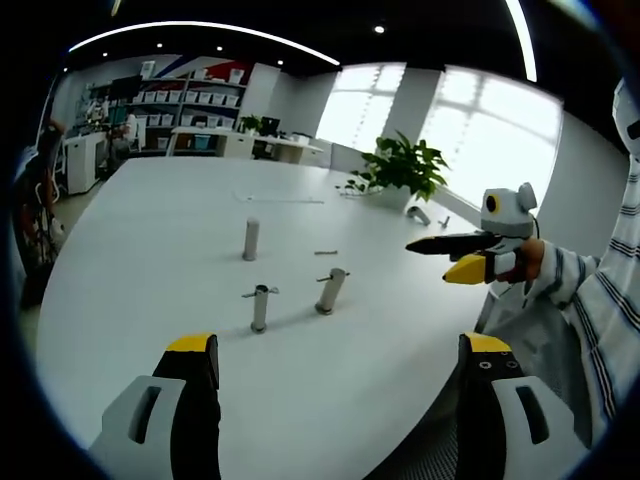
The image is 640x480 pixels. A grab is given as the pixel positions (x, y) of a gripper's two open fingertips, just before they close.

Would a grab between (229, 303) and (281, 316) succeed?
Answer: Yes

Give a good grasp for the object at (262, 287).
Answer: [[236, 306], [273, 311]]

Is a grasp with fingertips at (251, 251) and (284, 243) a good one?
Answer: No

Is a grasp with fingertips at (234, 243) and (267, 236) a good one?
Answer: Yes

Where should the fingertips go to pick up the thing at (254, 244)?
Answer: [[238, 237], [264, 240]]

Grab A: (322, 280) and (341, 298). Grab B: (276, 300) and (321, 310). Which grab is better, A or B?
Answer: A

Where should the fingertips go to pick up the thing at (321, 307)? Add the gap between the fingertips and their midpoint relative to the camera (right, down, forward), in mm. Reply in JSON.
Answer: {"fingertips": [[316, 284], [345, 296]], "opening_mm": 41, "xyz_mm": [-5, 58, 268]}

